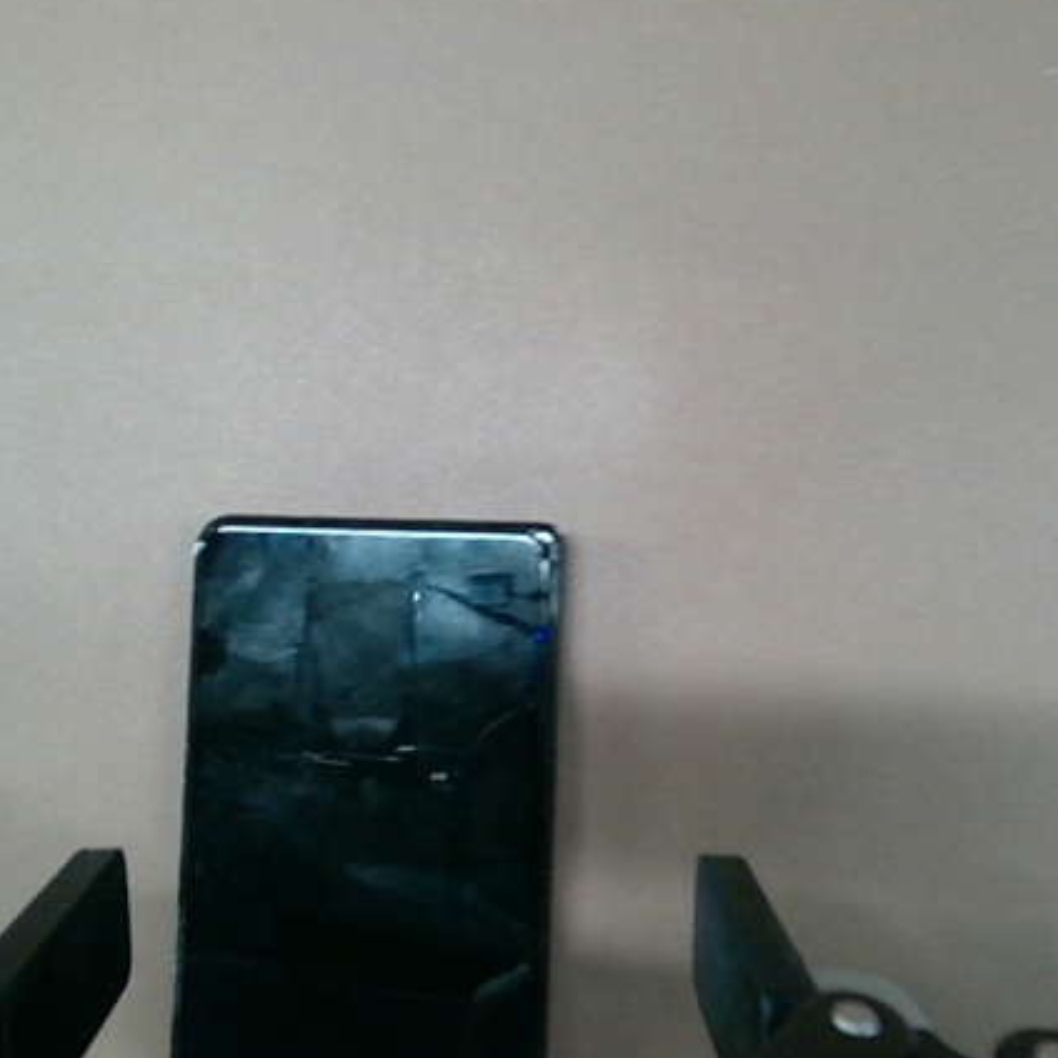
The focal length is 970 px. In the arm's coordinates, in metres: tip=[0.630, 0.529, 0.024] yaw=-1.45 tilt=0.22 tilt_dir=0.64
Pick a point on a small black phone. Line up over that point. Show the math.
Small black phone: at (368, 779)
Spot straight below the gripper: (436, 851)
Gap right in the picture ≈ -0.012 m
Gap up in the picture ≈ 0.014 m
Picture right, in the arm's axes = (cos(yaw), sin(yaw)) = (cos(-1.45), sin(-1.45)) = (0.121, -0.993)
Picture up, in the arm's axes = (-sin(yaw), cos(yaw)) = (0.993, 0.121)
Move = gap right * picture right + gap up * picture up = -0.012 * (0.121, -0.993) + 0.014 * (0.993, 0.121) = (0.012, 0.014) m
Goal = tip + move = (0.630, 0.529) + (0.012, 0.014) = (0.642, 0.543) m
Length of the move = sqrt(0.012^2 + 0.014^2) = 0.018 m
Already lined up (within 0.02 m)? 0.018 < 0.02, so yes
